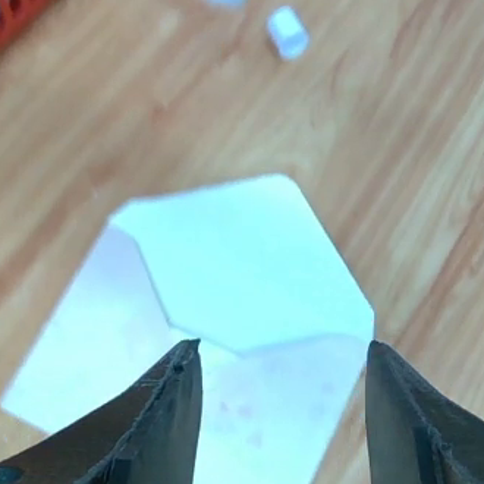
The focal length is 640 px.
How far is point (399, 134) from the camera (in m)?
0.377
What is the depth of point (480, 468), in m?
0.080
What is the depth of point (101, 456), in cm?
8.1
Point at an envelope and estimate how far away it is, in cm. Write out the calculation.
Position in the image: (214, 266)
Endpoints: (86, 262), (346, 400)
Size in the image = √((346 - 86)² + (400 - 262)²) = 294 px
Actual size ≈ 16.0 cm
Distance from the camera = focal length · actual size / size in the image = 640 · 16.0 / 294 = 34.8 cm
